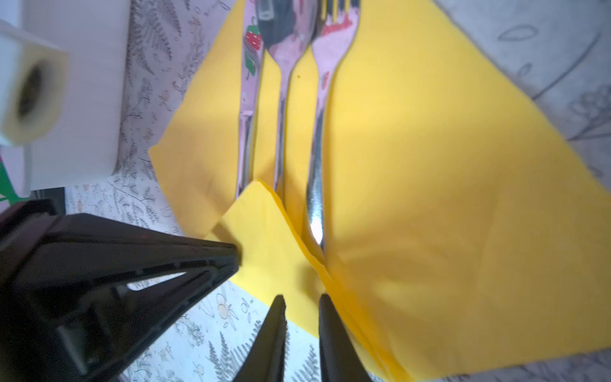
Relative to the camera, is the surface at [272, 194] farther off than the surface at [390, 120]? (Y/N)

Y

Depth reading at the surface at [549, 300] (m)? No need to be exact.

0.07

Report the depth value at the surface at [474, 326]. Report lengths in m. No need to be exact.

0.08

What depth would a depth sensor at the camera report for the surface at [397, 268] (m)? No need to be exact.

0.09

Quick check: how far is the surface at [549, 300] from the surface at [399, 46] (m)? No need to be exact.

0.10

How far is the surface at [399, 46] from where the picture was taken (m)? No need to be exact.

0.08

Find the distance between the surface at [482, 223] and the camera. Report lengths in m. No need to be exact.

0.07

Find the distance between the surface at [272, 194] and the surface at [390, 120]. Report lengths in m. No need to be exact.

0.06

